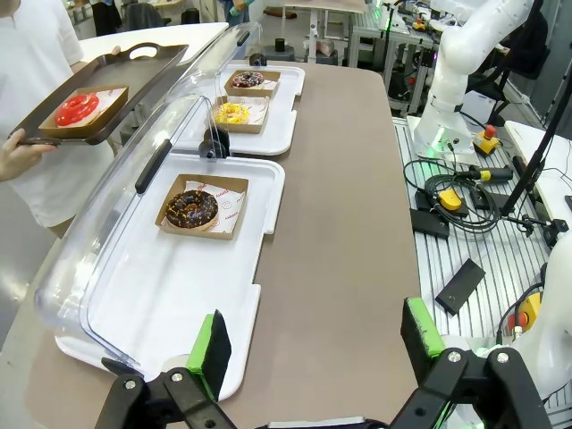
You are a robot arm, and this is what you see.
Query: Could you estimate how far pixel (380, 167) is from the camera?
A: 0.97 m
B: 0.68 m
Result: B
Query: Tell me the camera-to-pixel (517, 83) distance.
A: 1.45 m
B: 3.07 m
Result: B
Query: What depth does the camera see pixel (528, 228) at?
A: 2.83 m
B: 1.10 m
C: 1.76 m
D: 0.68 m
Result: D
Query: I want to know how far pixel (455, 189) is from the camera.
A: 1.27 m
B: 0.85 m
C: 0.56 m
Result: B
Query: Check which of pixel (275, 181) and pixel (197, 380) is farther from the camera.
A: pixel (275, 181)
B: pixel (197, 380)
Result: A
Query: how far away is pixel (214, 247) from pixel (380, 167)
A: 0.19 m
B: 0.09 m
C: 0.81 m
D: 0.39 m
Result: D
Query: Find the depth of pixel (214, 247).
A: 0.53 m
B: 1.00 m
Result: A
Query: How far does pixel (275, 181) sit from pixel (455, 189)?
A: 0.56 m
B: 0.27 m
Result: A
